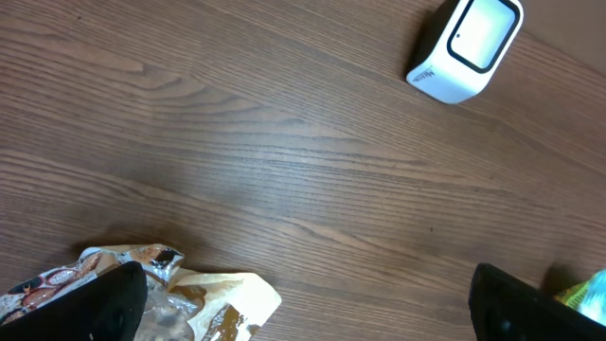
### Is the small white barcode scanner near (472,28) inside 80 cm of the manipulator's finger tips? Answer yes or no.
Yes.

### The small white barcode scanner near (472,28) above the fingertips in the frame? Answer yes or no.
Yes.

